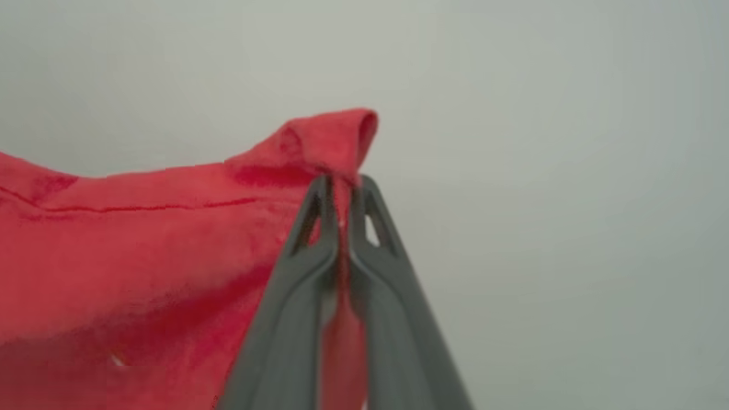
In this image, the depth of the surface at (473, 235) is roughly 0.388 m.
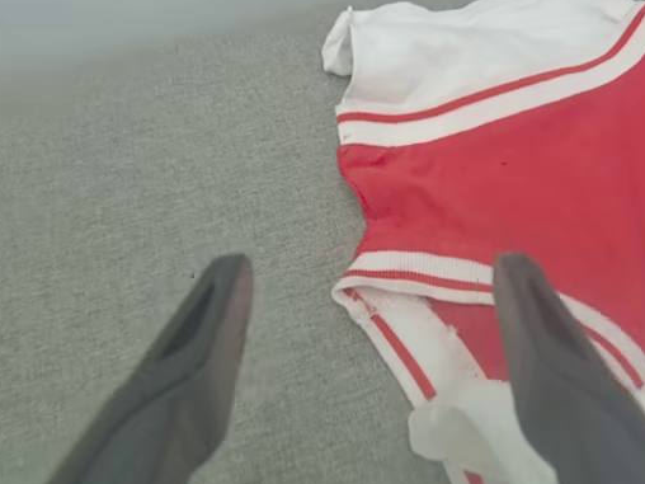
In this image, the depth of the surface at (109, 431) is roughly 0.076 m.
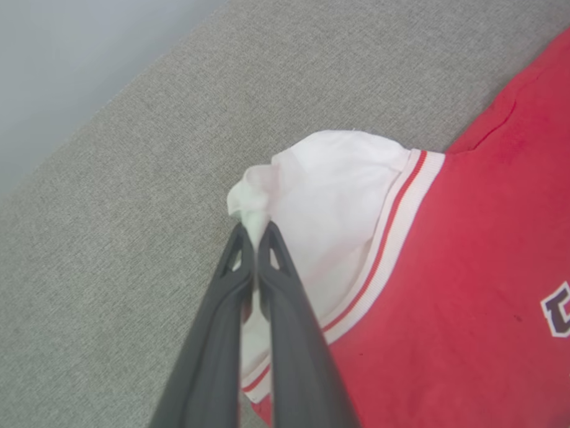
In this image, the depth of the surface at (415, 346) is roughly 0.171 m.
